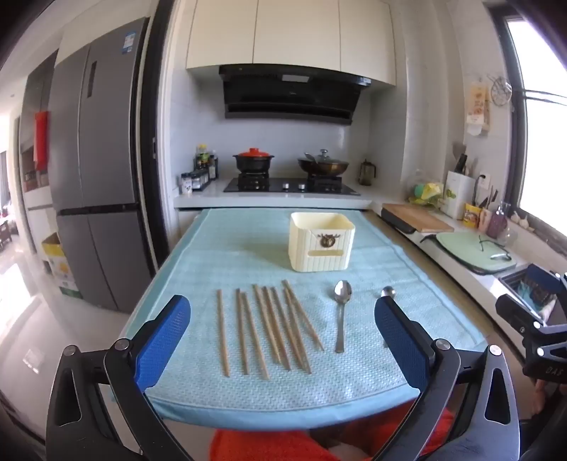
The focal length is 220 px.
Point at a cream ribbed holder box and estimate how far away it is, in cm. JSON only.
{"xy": [319, 237], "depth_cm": 52.6}
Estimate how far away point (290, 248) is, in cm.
60.7
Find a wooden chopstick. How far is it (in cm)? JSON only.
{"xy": [286, 284], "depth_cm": 51.7}
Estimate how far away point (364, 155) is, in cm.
151.5
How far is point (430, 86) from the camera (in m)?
0.856
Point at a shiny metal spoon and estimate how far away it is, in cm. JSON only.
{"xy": [343, 290], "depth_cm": 47.0}
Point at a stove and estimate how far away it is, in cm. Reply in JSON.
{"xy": [247, 183], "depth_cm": 120.7}
